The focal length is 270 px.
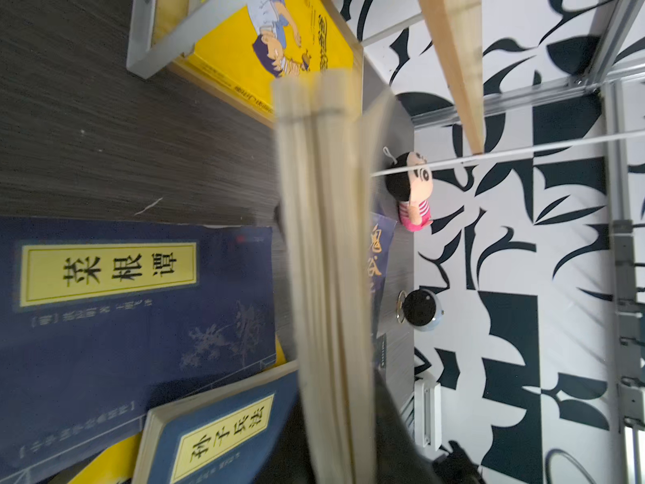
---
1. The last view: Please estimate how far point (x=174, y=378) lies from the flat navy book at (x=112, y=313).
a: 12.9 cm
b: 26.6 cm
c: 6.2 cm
c
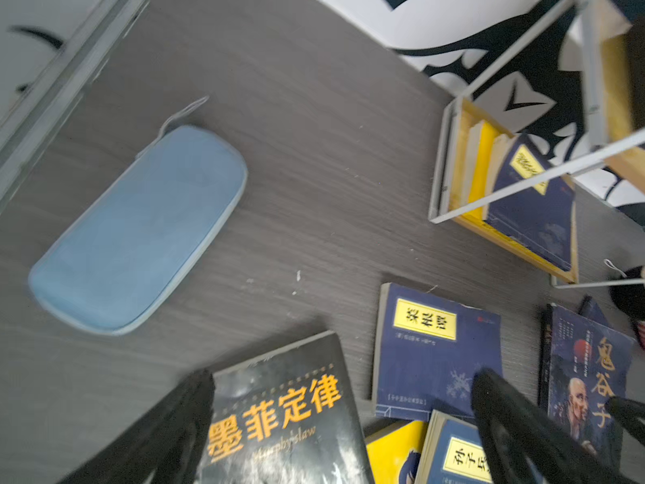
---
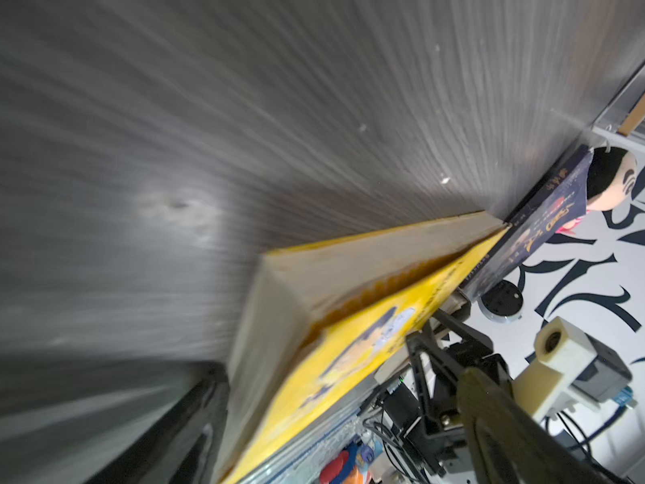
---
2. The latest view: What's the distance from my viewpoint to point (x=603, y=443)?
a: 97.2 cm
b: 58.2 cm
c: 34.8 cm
b
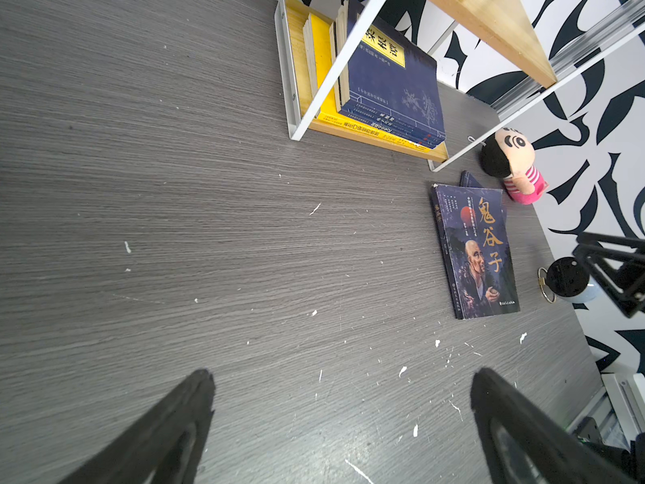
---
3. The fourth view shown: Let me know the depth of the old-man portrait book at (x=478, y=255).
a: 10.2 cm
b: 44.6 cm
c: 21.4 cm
b
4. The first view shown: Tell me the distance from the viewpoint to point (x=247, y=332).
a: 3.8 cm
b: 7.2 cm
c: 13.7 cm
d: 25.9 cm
d
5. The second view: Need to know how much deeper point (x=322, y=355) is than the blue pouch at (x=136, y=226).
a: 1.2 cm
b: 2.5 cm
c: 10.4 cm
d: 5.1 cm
d
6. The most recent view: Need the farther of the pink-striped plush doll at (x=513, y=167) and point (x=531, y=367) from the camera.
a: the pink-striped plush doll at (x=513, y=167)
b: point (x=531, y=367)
a
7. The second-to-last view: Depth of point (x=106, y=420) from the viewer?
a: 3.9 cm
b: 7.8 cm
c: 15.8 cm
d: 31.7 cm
b
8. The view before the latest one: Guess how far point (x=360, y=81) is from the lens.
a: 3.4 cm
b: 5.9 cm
b
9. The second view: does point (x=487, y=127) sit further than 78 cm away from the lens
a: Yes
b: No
b
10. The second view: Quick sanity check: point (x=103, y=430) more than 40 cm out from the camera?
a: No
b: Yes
a
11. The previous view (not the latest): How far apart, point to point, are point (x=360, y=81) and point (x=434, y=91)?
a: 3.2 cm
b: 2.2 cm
a
